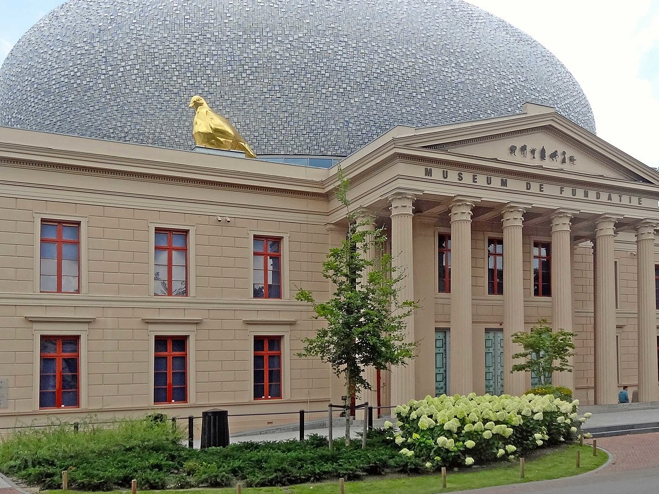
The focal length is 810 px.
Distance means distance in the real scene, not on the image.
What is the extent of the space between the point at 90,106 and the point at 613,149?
2325cm

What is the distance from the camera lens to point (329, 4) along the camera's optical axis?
39529 mm

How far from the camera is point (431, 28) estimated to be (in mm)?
40719

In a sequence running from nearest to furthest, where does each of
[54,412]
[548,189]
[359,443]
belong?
[359,443], [54,412], [548,189]

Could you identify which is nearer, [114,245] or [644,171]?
[114,245]

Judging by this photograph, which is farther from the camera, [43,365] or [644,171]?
[644,171]

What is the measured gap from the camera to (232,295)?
3218 centimetres

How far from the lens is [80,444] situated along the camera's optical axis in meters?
19.6

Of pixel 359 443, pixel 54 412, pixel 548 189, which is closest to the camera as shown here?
pixel 359 443

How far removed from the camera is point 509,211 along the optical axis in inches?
1284

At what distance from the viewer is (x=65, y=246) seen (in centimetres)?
2944

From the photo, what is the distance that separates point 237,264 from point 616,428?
50.3ft

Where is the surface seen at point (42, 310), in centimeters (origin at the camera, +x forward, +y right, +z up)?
(2845, -1000, -221)

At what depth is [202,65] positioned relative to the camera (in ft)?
122

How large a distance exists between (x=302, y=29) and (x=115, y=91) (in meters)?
9.06

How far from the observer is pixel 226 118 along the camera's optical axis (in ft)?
120

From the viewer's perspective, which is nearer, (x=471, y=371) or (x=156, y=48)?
(x=471, y=371)

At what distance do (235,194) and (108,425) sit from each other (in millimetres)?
10462

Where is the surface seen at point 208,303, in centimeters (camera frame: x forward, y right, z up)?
(3159, -469, -220)

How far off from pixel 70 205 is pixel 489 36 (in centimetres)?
2449

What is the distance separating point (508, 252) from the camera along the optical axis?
3257 cm

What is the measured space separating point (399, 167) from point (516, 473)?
14.1 meters

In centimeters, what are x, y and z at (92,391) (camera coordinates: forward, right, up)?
(2906, -845, -517)
